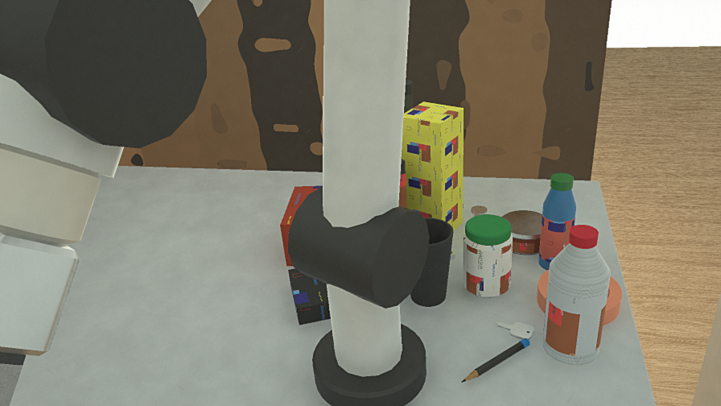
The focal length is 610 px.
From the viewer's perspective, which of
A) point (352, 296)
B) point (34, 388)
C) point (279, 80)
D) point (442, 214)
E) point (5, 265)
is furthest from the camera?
point (279, 80)

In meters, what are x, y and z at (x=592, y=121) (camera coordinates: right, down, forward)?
(0.474, -0.167, 1.239)

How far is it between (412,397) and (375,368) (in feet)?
0.181

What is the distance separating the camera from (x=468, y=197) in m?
1.099

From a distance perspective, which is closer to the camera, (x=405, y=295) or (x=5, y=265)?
(x=5, y=265)

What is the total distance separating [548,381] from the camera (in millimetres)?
700

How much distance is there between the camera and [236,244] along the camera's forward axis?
3.334 ft

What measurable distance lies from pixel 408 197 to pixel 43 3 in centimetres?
71.3

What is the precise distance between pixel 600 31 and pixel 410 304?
26.85 inches

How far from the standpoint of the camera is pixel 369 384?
66.9cm

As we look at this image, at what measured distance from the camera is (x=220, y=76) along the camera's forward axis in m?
1.377

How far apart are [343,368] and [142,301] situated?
366 mm

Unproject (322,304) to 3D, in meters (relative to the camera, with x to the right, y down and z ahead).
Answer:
(-0.051, 0.135, 0.812)

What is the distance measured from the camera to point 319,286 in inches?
33.29

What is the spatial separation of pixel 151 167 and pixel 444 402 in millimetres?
895

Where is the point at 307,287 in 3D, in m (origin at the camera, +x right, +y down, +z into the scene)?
(-0.074, 0.117, 0.846)

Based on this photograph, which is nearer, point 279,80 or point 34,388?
point 34,388

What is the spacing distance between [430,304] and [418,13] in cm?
64.2

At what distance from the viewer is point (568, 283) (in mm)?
671

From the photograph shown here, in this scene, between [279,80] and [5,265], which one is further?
[279,80]

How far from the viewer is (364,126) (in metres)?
0.557

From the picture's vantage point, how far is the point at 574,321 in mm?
689

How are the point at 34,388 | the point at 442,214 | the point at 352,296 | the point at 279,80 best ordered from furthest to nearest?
the point at 279,80 → the point at 442,214 → the point at 34,388 → the point at 352,296
